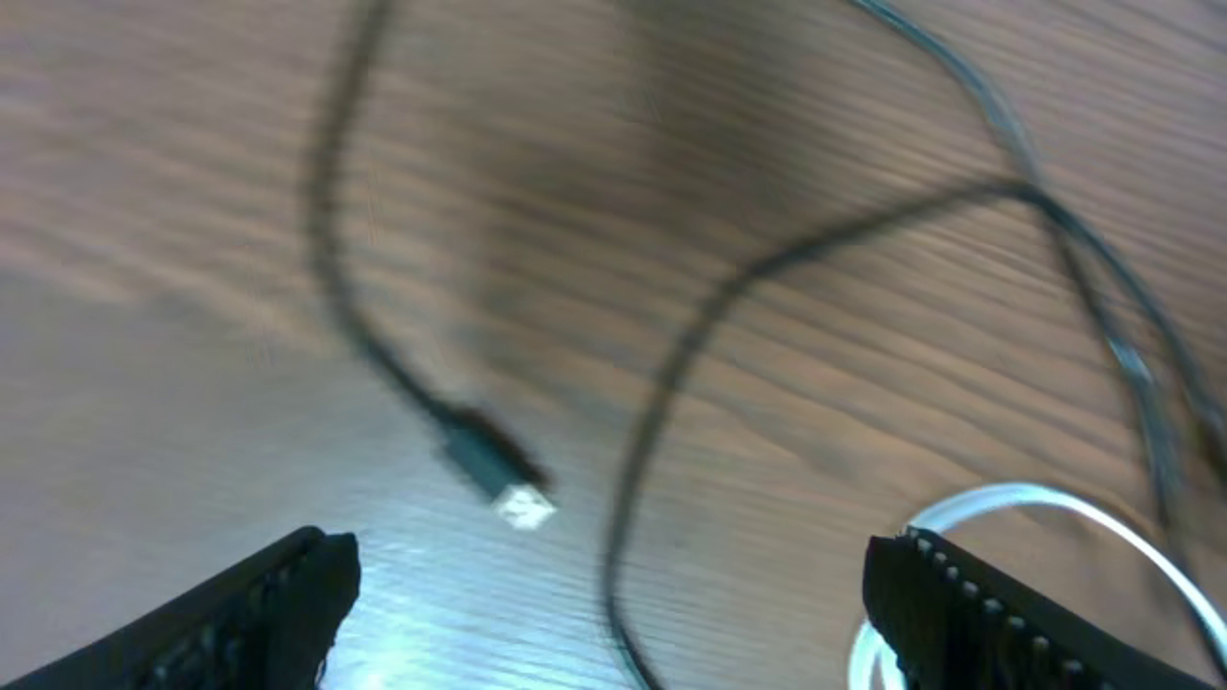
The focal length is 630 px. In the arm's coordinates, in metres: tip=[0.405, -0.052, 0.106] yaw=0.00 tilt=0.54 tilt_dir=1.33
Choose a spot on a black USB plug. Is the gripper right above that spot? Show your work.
Black USB plug: pixel (484, 451)
Spot straight below the gripper: (566, 469)
Gap right in the image ≈ -0.027 m
Gap up in the image ≈ 0.006 m
Image right, in the arm's axes = (cos(yaw), sin(yaw)) = (cos(0.00), sin(0.00)) = (1.000, 0.000)
Image up, in the arm's axes = (-sin(yaw), cos(yaw)) = (0.000, 1.000)
Move = gap right * image right + gap up * image up = -0.027 * (1.000, 0.000) + 0.006 * (0.000, 1.000) = (-0.027, 0.006) m
Target = tip + move = (0.405, -0.052) + (-0.027, 0.006) = (0.378, -0.046) m
Length of the move = sqrt((-0.027)^2 + 0.006^2) = 0.028 m
Lined up (within 0.02 m)? 0.028 >= 0.02, so no
